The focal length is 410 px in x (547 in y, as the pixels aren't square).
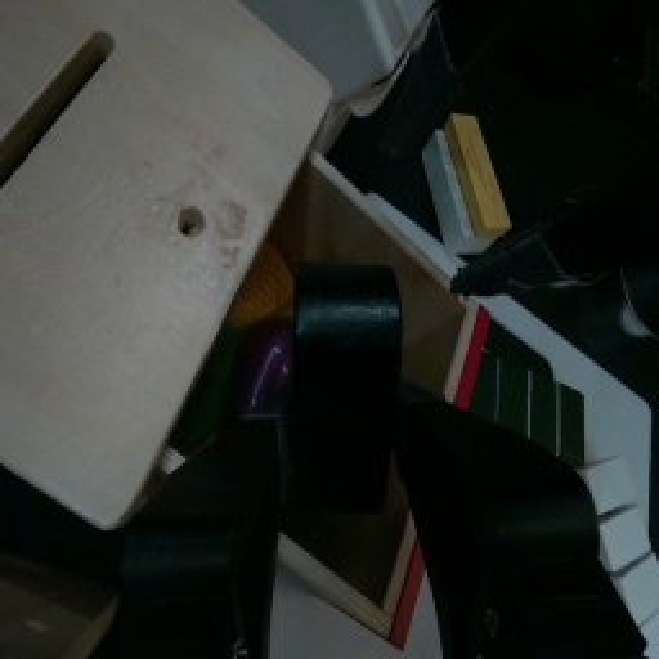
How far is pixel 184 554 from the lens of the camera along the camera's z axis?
6.9 centimetres

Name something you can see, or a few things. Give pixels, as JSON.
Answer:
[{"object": "nori sushi", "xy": [343, 382]}, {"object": "wooden drawer box", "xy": [155, 232]}]

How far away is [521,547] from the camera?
72mm

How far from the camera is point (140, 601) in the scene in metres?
0.069

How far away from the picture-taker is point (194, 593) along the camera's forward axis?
0.069 meters

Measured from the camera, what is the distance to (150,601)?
6.9cm

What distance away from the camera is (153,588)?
6.9cm

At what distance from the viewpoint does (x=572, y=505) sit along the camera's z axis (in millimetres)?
73

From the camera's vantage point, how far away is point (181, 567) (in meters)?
0.069
